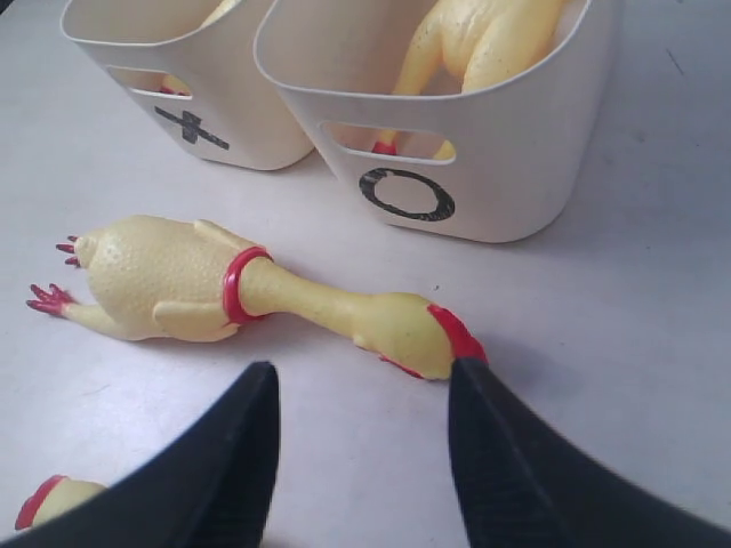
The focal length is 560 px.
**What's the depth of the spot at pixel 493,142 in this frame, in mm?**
about 271mm

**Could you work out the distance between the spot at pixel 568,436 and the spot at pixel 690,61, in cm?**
about 27.7cm

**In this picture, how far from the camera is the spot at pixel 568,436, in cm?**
about 29.5cm

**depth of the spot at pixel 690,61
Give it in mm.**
about 395mm

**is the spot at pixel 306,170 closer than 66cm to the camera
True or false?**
true

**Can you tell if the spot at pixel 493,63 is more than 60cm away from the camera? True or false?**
false

